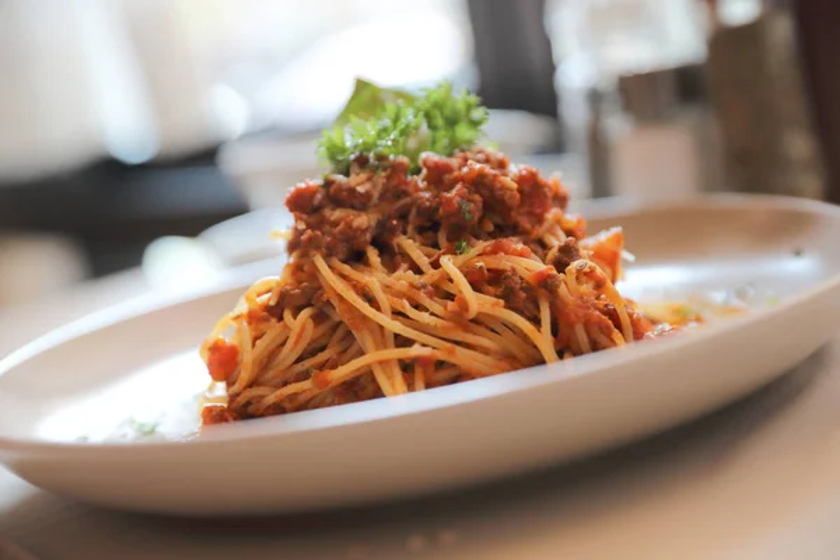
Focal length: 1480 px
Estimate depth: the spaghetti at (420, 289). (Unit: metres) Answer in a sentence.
Along the camera's viewing axis, the spaghetti at (420, 289) is 0.422 metres out.
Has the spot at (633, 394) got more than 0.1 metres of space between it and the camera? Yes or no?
Yes
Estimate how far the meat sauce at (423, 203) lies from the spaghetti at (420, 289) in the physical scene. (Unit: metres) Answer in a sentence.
The distance separating the spaghetti at (420, 289) and the meat sauce at (423, 203) is roughly 0.026 metres.
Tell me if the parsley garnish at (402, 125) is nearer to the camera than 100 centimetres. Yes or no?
Yes
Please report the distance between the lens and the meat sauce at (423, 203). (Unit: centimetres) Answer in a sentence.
In this image, the depth of the meat sauce at (423, 203) is roughly 43.1 centimetres.
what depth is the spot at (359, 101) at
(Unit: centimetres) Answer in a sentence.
The spot at (359, 101) is at a depth of 48.0 centimetres.
